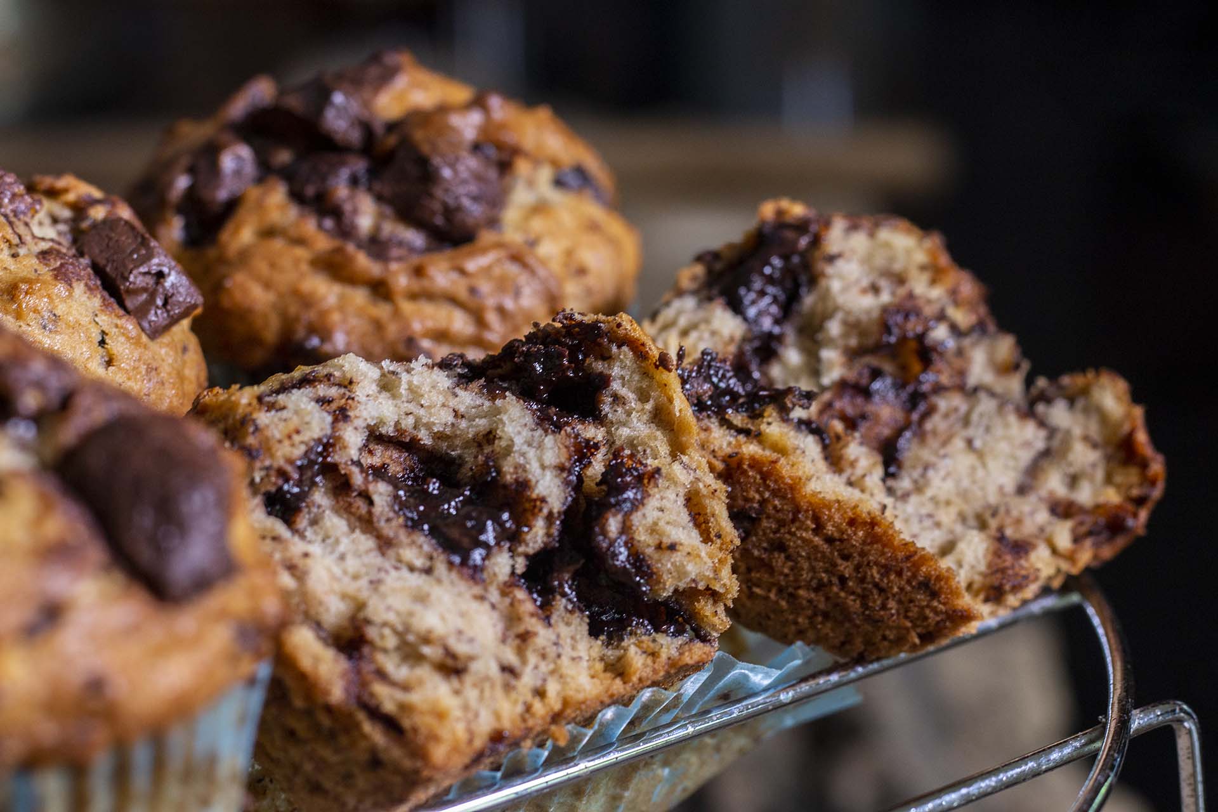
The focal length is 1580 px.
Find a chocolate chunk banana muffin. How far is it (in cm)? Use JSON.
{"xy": [890, 437], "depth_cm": 22.1}
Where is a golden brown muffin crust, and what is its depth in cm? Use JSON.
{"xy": [385, 217], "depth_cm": 24.3}
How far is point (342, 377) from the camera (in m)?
0.19
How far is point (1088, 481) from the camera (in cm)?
22.8
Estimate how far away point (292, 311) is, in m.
0.23
